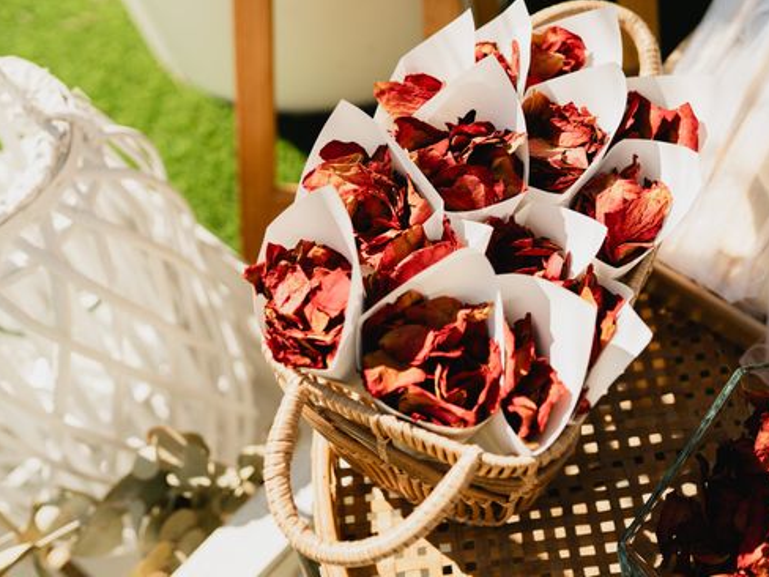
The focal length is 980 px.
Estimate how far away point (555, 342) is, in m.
0.697
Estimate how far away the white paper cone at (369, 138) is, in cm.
78.0
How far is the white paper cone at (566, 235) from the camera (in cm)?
75.2
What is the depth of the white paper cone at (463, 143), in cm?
79.0
